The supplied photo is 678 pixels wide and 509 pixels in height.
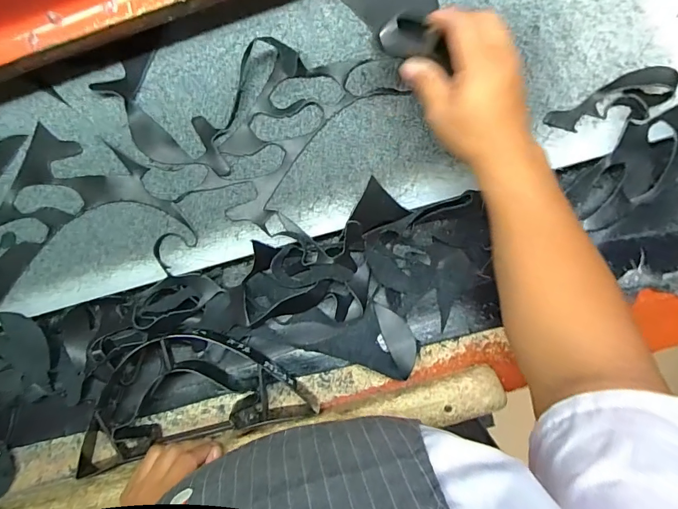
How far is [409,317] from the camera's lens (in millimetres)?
458

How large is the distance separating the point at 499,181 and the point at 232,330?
30.1 cm

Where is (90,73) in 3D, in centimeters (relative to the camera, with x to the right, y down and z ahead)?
(-26.2, -19.0, 41.1)

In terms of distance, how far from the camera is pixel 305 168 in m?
0.432

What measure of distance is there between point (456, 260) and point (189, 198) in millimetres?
300

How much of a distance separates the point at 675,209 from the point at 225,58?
19.69 inches

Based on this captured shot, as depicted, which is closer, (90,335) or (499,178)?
(499,178)

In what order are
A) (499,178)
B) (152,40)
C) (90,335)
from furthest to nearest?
(90,335)
(152,40)
(499,178)

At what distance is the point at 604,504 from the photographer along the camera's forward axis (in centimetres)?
23.6

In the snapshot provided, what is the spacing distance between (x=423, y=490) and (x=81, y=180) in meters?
0.433

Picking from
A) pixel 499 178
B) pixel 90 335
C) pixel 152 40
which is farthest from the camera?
pixel 90 335

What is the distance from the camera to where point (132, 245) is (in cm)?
42.3

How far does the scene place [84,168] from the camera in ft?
1.380

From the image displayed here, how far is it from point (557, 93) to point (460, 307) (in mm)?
238

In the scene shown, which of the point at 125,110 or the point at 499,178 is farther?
the point at 125,110

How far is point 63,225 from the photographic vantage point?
0.418m

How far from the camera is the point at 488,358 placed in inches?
18.12

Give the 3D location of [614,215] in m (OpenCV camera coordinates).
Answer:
(0.294, -0.042, 0.465)

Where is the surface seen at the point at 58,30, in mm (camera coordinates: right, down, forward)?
(-252, -200, 348)

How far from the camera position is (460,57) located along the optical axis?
0.330m

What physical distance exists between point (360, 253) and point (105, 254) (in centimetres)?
28.0

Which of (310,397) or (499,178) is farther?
(310,397)

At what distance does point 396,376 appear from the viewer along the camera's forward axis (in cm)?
44.4
